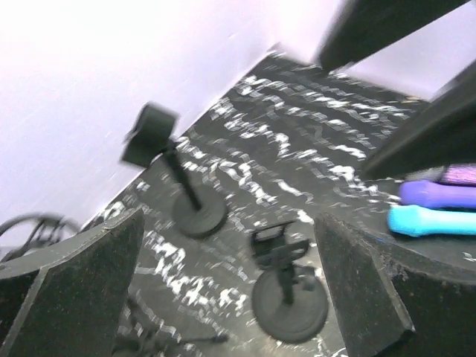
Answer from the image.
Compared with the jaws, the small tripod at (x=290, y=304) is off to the right.
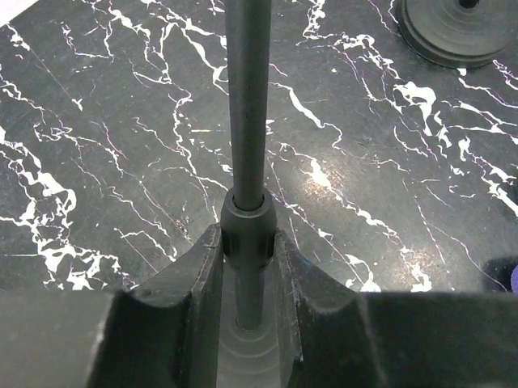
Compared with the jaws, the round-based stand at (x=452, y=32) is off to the right.
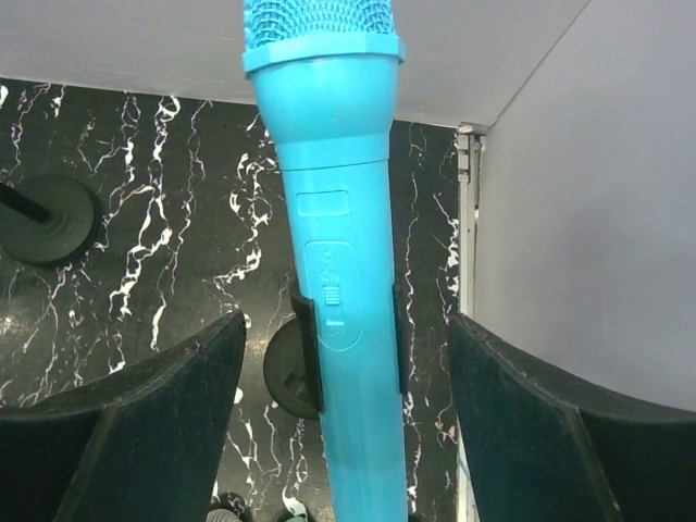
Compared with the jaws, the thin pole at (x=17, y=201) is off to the left.
